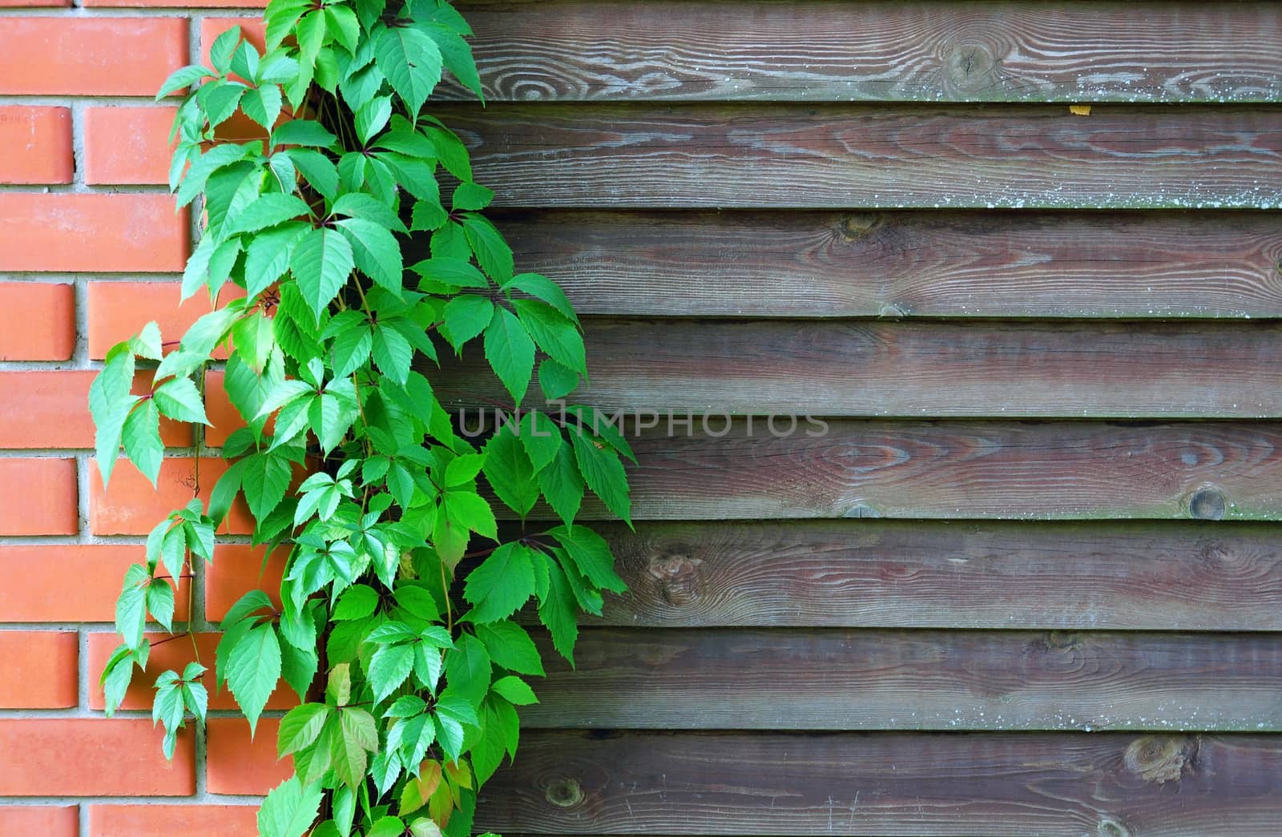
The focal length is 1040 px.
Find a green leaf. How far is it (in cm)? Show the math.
Pixel: (254, 670)
Opposite edges: (250, 730), (260, 625)
Apparent span = sqrt((260 - 250)^2 + (730 - 625)^2) = 105 px
True span ≈ 9.5 cm
Depth = focal length * true span / apparent span = 1040 * 9.5 / 105 = 94.1 cm
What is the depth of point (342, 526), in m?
0.926
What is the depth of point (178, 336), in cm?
95.8
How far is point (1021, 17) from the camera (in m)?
1.131
